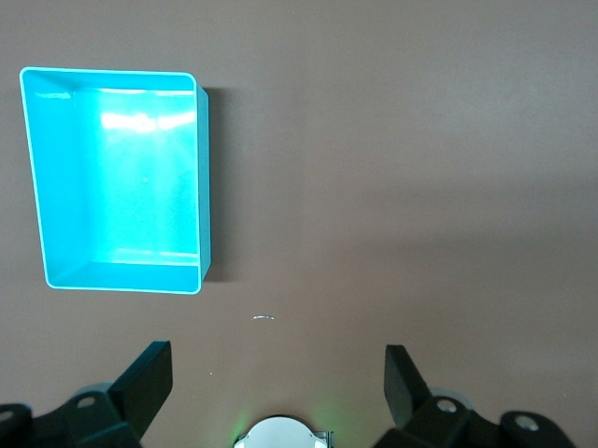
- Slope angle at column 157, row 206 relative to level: 0 deg
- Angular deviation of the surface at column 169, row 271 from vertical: 6 deg
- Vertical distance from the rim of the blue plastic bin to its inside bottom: 9.7 centimeters
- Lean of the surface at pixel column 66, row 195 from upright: 3 deg
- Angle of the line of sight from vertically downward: 12 deg
